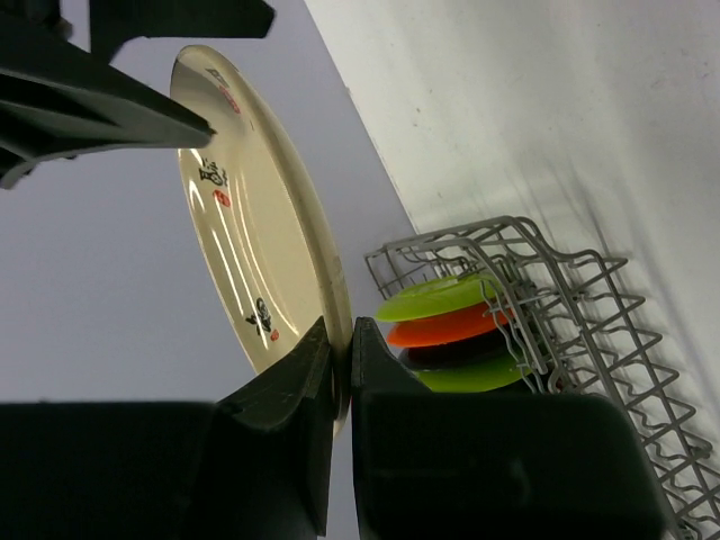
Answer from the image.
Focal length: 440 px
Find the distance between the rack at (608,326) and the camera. 34.5 centimetres
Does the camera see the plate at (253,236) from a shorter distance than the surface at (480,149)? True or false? true
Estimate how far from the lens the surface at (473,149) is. 40.4 centimetres
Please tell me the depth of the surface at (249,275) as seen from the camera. 20.8 centimetres
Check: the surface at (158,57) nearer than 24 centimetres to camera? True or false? false
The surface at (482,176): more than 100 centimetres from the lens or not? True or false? false
